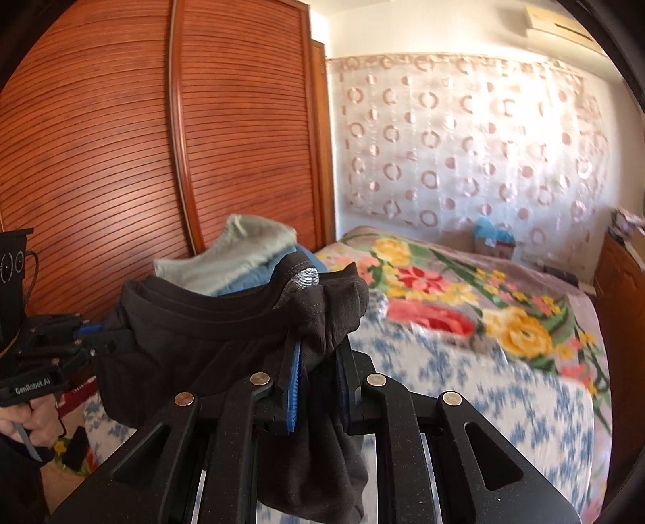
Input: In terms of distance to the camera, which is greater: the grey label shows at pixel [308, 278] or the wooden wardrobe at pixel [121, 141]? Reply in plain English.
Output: I think the wooden wardrobe.
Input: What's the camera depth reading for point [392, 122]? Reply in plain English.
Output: Somewhere near 1656mm.
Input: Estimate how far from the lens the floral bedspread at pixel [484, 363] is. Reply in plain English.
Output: Roughly 279mm from the viewpoint.
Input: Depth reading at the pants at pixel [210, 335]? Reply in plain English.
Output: That's 146mm.
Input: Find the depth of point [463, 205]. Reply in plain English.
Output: 1600mm.
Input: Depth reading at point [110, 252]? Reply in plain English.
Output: Depth: 582mm.
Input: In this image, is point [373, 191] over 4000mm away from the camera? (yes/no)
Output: No
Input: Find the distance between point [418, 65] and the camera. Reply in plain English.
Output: That's 1293mm.
